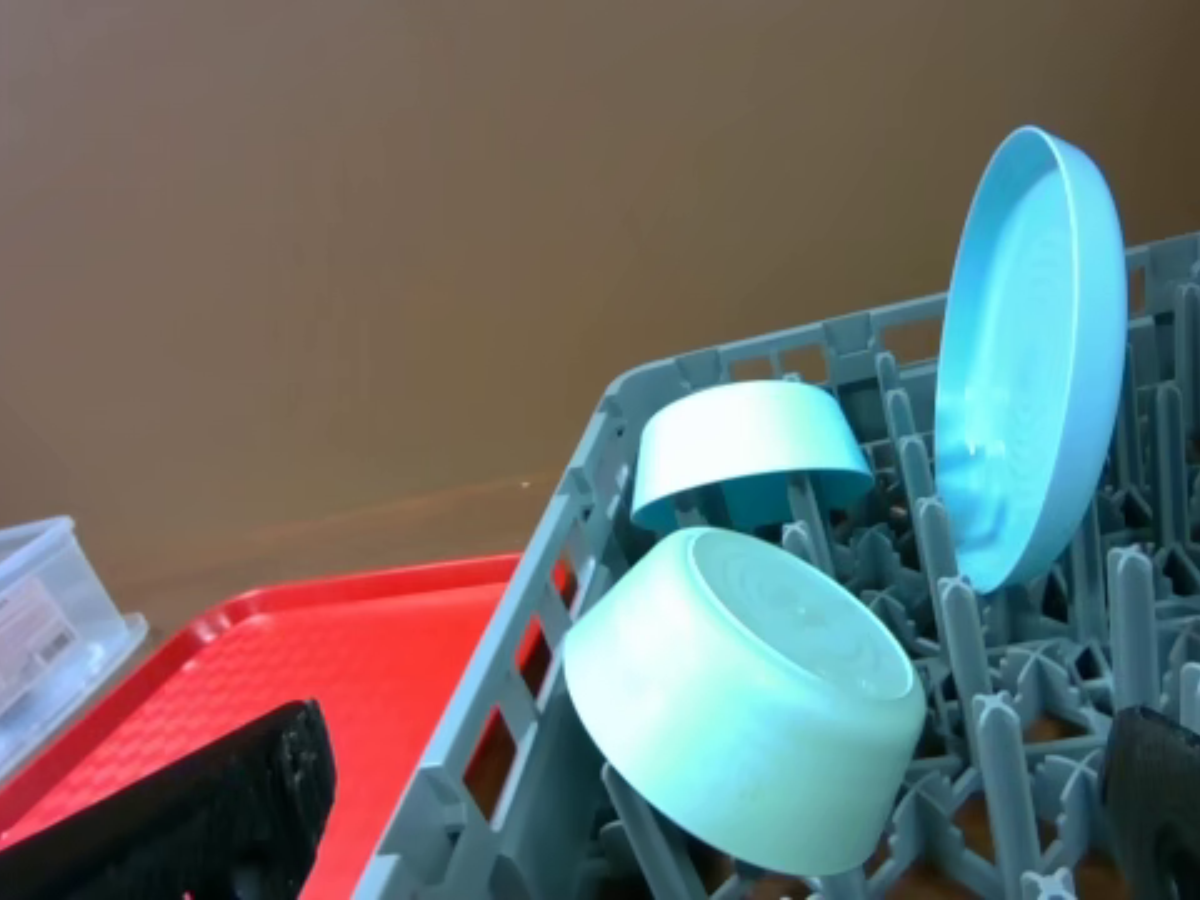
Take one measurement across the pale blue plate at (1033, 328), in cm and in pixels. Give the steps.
True size ~ 15.6 cm
Edge pixels: (1001, 583), (1060, 142)
Size in pixels = sqrt((1060 - 1001)**2 + (583 - 142)**2) = 445 px
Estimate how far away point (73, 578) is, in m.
0.552
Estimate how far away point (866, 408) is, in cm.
49.5
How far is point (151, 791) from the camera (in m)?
0.069
